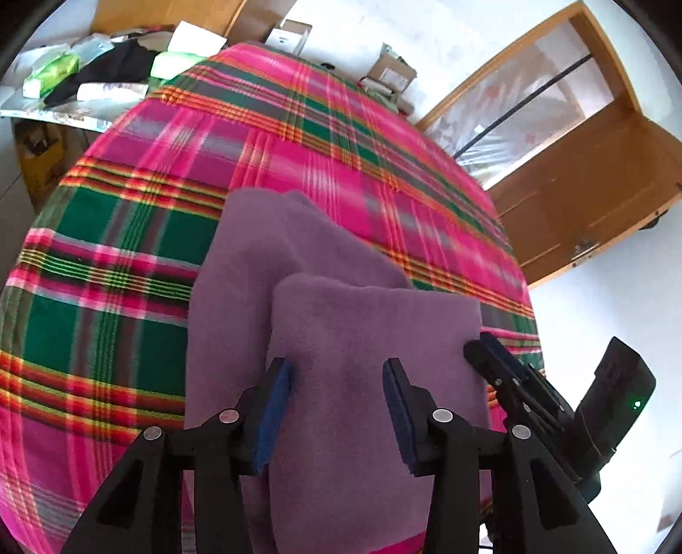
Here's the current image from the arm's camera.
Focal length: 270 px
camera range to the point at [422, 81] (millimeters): 1108
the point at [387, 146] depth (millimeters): 393
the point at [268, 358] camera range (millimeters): 118
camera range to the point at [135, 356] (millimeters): 105
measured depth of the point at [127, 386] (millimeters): 95
